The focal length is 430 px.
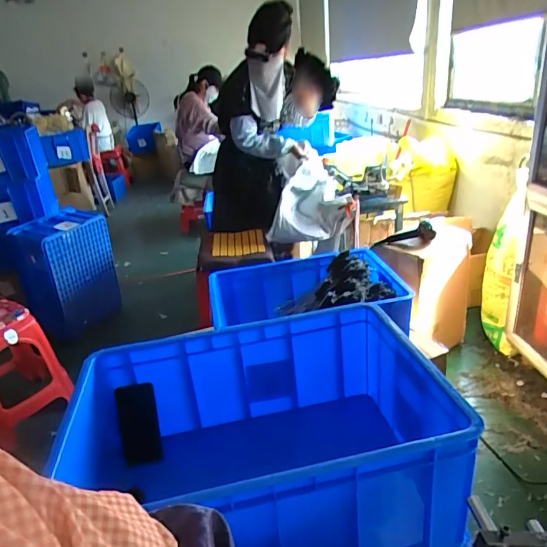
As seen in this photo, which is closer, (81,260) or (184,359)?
(184,359)

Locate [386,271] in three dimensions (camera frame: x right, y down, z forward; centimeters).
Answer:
(38.9, -0.7, 149.4)

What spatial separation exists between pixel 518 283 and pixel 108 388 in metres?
1.507

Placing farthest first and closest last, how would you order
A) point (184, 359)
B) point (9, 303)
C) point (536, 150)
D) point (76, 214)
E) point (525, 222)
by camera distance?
1. point (76, 214)
2. point (9, 303)
3. point (525, 222)
4. point (536, 150)
5. point (184, 359)

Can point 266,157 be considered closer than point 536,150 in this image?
No

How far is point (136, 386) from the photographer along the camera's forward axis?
3.014ft

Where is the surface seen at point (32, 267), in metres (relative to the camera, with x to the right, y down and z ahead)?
(-1.335, -0.033, 2.410)

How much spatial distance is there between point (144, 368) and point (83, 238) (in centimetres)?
189.4

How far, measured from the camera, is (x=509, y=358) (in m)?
1.899

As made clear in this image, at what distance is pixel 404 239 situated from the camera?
1.810 metres

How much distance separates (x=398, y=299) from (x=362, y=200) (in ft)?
2.634

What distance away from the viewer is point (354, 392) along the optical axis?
1029 millimetres

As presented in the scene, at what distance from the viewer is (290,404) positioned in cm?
102.3

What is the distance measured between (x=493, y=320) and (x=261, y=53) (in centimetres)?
151.6

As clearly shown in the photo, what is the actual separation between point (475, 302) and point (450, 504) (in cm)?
181.7

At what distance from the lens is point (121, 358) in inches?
35.69

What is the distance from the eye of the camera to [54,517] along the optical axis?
9.21 inches

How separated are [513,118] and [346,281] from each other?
60.74 inches

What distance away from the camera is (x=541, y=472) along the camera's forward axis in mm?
1387

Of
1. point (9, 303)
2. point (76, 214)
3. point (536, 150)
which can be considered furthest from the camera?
point (76, 214)

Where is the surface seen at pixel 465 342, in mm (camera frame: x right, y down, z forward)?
(895, 325, 2032)

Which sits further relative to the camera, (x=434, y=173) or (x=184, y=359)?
(x=434, y=173)

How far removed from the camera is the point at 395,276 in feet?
4.832
